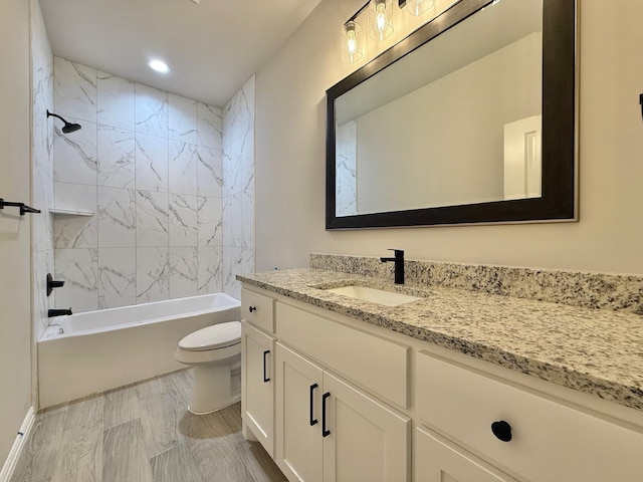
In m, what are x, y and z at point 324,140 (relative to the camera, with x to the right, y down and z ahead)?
(0.02, -0.65, 1.75)

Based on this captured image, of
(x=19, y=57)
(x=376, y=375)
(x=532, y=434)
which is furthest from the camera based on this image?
(x=19, y=57)

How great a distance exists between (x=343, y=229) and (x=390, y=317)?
945 millimetres

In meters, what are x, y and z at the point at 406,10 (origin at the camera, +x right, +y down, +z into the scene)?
(0.39, -1.07, 1.27)

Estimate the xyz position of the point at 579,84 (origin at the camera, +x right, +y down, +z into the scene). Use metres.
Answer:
(0.75, -0.46, 0.80)

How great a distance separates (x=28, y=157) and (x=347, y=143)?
1845mm

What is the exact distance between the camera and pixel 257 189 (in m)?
2.51

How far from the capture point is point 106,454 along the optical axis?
139 cm

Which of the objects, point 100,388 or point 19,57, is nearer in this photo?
point 19,57

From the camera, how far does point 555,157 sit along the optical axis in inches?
33.0

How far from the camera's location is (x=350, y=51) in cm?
151

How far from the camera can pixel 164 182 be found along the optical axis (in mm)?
2871

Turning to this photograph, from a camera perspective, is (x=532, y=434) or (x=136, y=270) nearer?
(x=532, y=434)

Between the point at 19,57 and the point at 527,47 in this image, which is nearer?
the point at 527,47

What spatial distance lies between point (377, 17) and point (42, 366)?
2.86 metres

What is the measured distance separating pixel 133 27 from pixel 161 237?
69.9 inches

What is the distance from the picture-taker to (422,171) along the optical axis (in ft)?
4.12

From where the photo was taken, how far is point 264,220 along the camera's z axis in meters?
2.40

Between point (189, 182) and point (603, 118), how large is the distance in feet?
10.5

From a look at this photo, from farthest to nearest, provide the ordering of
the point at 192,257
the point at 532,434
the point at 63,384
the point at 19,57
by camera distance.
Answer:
the point at 192,257 > the point at 63,384 > the point at 19,57 > the point at 532,434

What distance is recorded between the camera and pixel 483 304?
81cm

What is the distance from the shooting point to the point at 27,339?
5.17 feet

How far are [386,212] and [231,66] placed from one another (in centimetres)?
208
